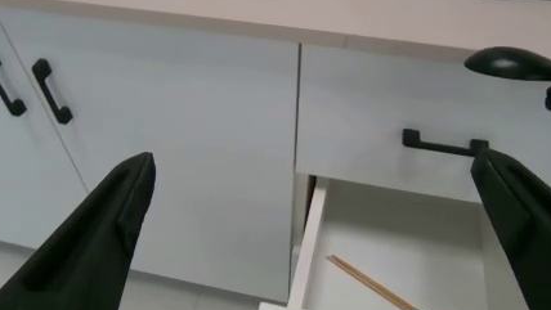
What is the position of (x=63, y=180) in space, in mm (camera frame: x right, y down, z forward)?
(-389, 48, 783)

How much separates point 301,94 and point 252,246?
1.185ft

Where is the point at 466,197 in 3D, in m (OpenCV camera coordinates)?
(0.266, 0.059, 0.578)

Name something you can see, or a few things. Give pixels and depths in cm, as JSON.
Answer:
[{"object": "open drawer", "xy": [307, 274], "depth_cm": 54.8}]

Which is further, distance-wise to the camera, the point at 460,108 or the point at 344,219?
the point at 344,219

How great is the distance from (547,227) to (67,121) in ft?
2.21

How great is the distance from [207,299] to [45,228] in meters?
0.40

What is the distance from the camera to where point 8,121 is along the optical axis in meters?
0.70

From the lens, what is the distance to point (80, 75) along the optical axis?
1.944 ft

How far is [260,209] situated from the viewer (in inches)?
27.53

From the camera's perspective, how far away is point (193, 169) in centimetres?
66.9

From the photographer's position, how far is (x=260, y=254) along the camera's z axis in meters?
0.79

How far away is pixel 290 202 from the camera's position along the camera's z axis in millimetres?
671

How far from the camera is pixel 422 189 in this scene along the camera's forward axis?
1.921 ft

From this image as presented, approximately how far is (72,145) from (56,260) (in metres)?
0.68

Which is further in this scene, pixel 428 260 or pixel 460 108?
pixel 428 260

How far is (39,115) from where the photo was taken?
0.67m
